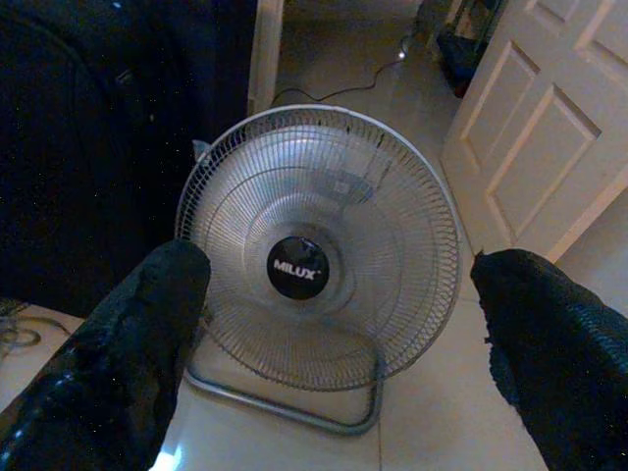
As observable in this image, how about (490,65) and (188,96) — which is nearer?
(188,96)

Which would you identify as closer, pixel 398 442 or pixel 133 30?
pixel 133 30

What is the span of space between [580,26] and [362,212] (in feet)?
2.256

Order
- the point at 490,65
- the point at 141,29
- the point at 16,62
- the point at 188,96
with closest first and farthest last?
1. the point at 16,62
2. the point at 141,29
3. the point at 188,96
4. the point at 490,65

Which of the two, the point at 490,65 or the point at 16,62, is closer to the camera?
the point at 16,62

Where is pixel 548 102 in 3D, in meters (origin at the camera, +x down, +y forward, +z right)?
(-0.284, 0.874, 0.516)

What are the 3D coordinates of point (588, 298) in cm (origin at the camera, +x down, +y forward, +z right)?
(1.3, 7.4, 5.2)

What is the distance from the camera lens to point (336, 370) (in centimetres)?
58.7

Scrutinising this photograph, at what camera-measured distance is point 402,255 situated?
0.535 m

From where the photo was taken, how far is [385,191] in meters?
0.521

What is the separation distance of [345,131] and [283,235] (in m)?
0.162

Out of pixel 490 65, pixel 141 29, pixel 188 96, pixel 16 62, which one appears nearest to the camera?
pixel 16 62

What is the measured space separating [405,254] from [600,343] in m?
0.476

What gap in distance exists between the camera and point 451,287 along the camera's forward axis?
52.2 cm

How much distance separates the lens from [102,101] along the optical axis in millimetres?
460

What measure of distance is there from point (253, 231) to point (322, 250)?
0.108 m

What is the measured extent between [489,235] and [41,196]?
0.934 metres

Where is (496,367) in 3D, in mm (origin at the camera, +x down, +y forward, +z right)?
(32, 91, 42)

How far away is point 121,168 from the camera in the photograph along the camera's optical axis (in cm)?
52.1

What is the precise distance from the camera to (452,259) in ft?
1.699

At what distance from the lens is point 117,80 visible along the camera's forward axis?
46.8 centimetres

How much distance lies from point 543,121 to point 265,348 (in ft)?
2.528

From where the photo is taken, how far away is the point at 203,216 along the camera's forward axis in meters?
0.592
